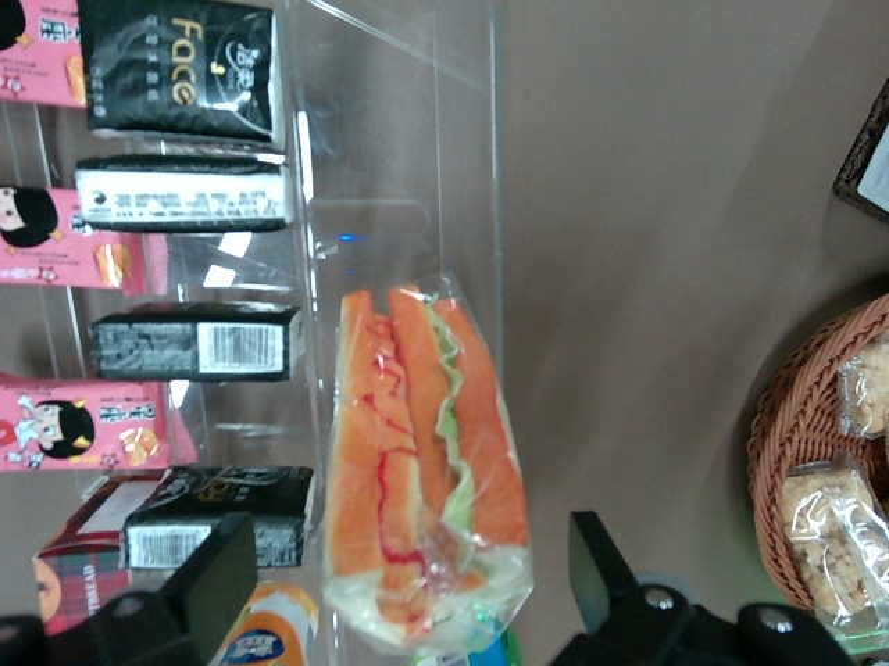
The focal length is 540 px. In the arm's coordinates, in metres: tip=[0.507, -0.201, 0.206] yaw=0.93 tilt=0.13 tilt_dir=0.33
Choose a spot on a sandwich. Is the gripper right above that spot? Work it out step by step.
Sandwich: at (424, 458)
Spot straight below the gripper: (417, 517)
Error right in the image ~ 0.002 m
Error up in the image ~ 0.024 m
Image right, in the arm's axes = (cos(yaw), sin(yaw)) = (cos(0.93), sin(0.93)) = (0.598, 0.802)
Image up, in the arm's axes = (-sin(yaw), cos(yaw)) = (-0.802, 0.598)
Move = error right * image right + error up * image up = 0.002 * (0.598, 0.802) + 0.024 * (-0.802, 0.598) = (-0.018, 0.016) m
New position = tip + move = (0.507, -0.201) + (-0.018, 0.016) = (0.489, -0.185) m
Distance to move = sqrt((-0.018)**2 + 0.016**2) = 0.024 m
Lined up (within 0.02 m)? 0.024 >= 0.02, so no
